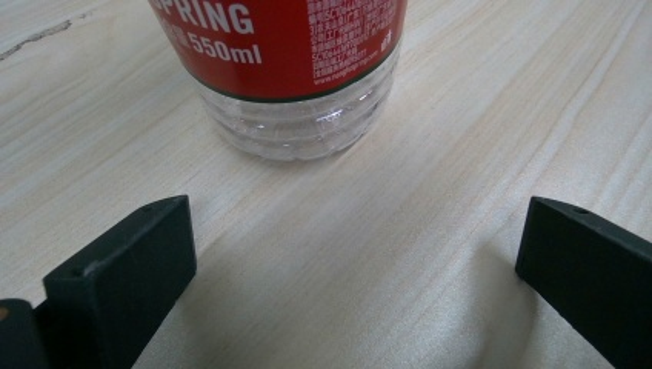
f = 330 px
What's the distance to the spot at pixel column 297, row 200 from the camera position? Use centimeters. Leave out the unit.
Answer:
10.9
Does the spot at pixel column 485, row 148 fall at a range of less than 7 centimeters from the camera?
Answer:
no
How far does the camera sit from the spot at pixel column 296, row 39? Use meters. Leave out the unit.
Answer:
0.065
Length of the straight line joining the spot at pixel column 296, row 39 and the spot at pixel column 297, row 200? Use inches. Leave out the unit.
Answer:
2.2
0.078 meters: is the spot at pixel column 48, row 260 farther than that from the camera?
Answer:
yes
